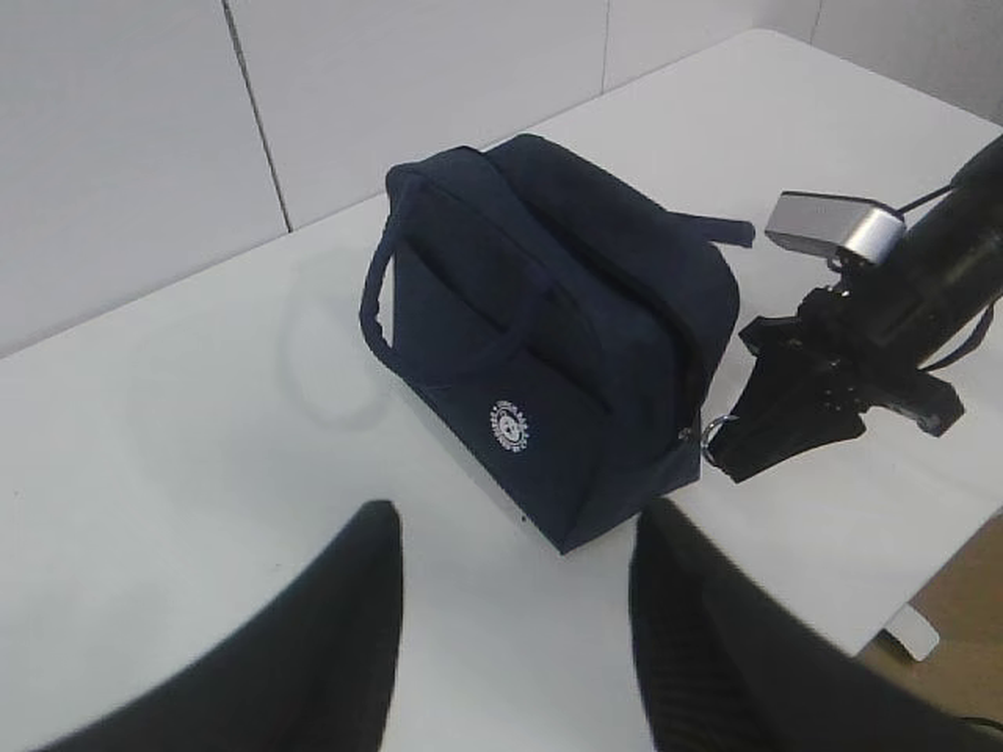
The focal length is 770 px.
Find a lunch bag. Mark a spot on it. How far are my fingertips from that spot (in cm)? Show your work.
Where the fingertips would meet: pixel (518, 577), depth ≈ 12.0 cm
Lunch bag: pixel (549, 336), depth ≈ 41.3 cm
Forward = object depth - fingertip depth = 41.3 - 12.0 = 29.3 cm
Right of the fingertips ≈ 2.3 cm
Down from the fingertips ≈ -4.3 cm
Total distance = √(forward² + right² + down²) = √(29.3² + 2.3² + (-4.3)²) = 29.7 cm
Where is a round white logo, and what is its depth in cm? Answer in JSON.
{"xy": [510, 425], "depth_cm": 47.5}
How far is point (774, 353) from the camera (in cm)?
41.3
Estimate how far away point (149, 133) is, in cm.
59.0
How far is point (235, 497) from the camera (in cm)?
53.1
